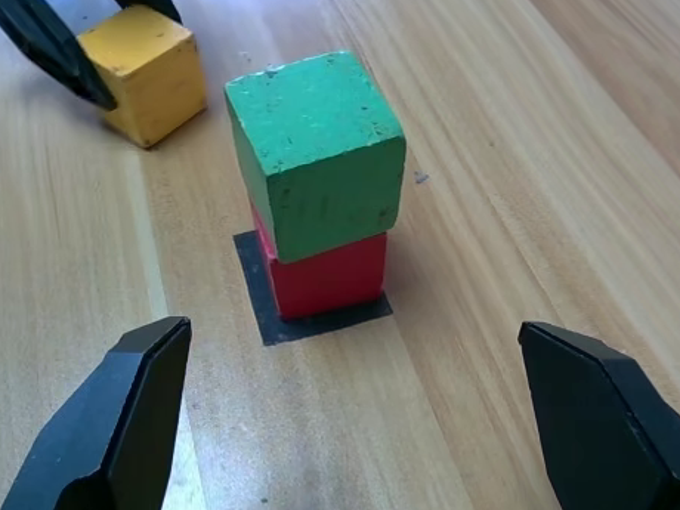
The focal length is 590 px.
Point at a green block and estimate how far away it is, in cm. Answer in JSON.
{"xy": [317, 130], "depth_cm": 15.3}
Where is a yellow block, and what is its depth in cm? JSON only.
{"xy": [145, 56], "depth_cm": 23.8}
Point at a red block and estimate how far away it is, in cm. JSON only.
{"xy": [336, 278], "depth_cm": 19.8}
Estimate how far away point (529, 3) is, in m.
0.307
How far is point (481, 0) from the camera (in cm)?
31.0
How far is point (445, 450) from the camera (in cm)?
18.8
